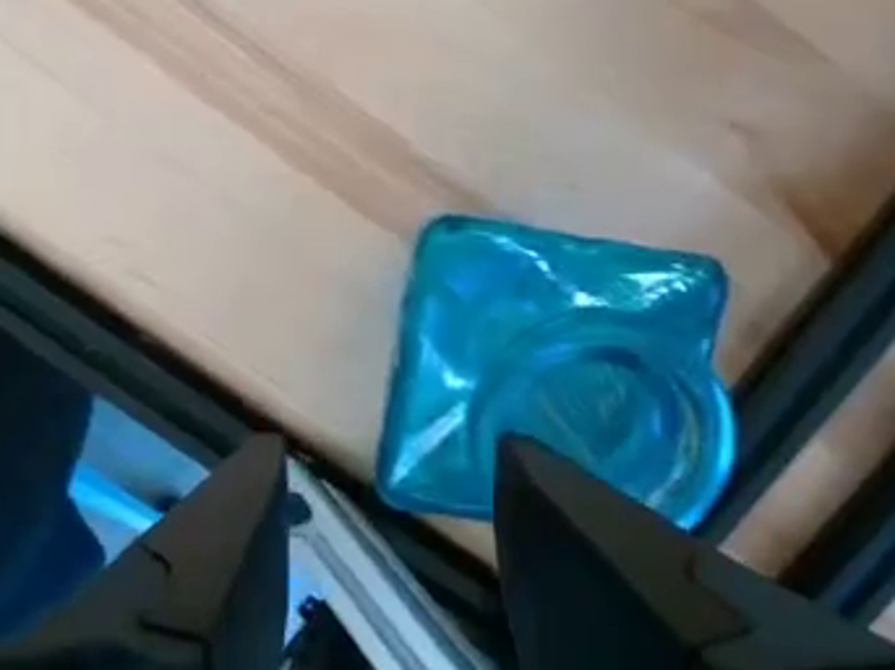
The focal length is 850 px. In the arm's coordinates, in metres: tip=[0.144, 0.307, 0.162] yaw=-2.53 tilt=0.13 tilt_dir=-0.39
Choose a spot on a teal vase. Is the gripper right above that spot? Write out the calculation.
Teal vase: pixel (562, 387)
Spot straight below the gripper: (393, 254)
Offset right in the image ≈ 0.031 m
Offset up in the image ≈ -0.007 m
Image right, in the arm's axes = (cos(yaw), sin(yaw)) = (cos(-2.53), sin(-2.53)) = (-0.819, -0.574)
Image up, in the arm's axes = (-sin(yaw), cos(yaw)) = (0.574, -0.819)
Move = offset right × image right + offset up × image up = 0.031 × (-0.819, -0.574) + (-0.007) × (0.574, -0.819) = (-0.029, -0.012) m
New position = tip + move = (0.144, 0.307) + (-0.029, -0.012) = (0.115, 0.295) m
Distance to move = √((-0.029)² + (-0.012)²) = 0.031 m
Lined up (within 0.02 m)? 0.031 ≥ 0.02, so no
